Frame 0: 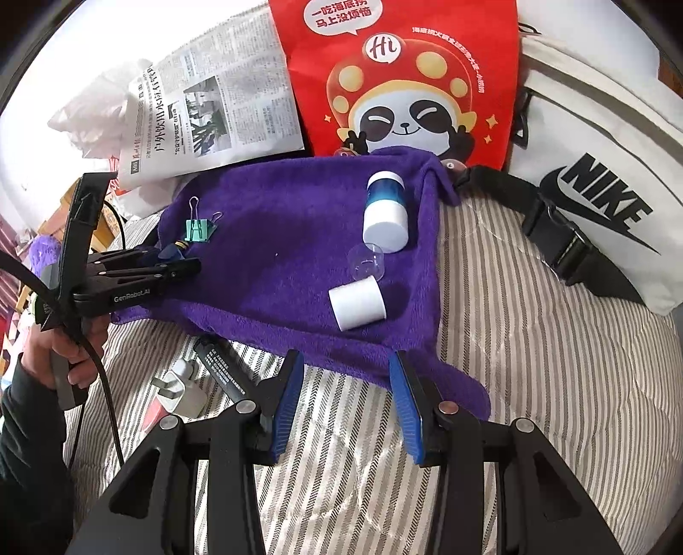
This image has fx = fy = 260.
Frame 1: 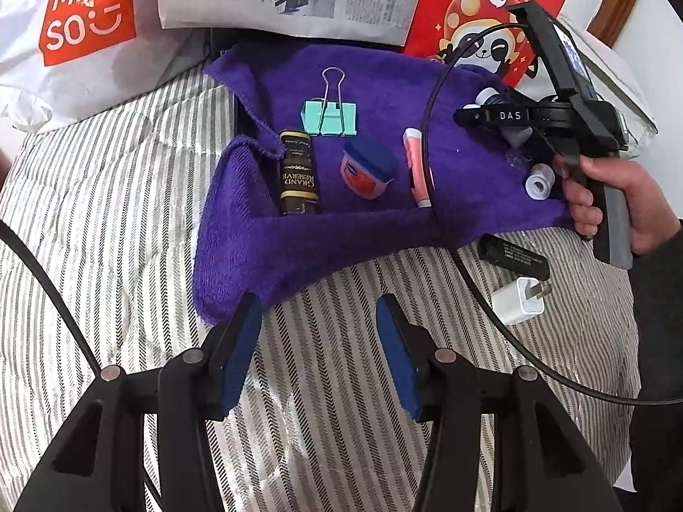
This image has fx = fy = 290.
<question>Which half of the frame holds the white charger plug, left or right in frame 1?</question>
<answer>right</answer>
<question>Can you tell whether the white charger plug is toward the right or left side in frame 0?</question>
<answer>left</answer>
